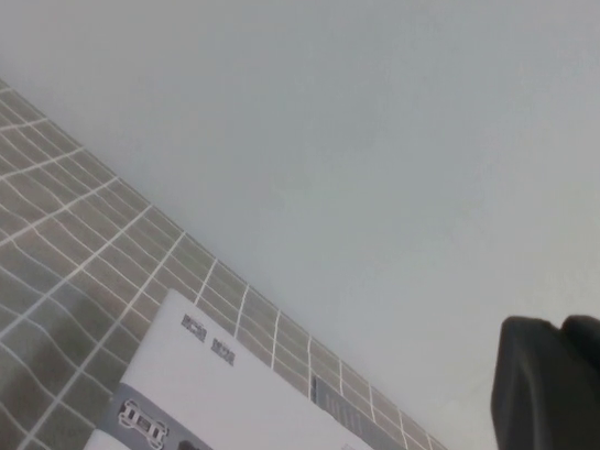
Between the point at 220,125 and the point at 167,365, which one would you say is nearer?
the point at 167,365

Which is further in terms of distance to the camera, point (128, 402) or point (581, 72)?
point (581, 72)

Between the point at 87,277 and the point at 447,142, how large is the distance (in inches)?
16.40

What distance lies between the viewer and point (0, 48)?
0.73 m

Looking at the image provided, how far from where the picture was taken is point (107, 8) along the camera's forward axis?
71.2 centimetres

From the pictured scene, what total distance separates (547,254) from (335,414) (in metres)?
0.32

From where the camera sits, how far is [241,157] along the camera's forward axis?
0.76 metres

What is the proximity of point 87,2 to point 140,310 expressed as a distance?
0.37 m

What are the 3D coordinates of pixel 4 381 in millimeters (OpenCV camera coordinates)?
(-156, 83, 355)

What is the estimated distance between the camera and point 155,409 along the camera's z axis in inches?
13.04

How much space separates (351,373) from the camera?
804 millimetres

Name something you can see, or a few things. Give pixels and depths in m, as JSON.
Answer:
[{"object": "white book", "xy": [228, 416], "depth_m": 0.381}]

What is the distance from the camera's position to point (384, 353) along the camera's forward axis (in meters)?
0.82

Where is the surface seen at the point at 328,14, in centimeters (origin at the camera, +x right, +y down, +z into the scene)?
(3.0, -22.0, 69.9)

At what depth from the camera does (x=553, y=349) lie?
0.10 metres

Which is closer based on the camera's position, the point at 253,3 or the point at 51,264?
the point at 51,264

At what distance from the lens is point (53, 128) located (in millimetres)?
738

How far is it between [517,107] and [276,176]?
0.895ft
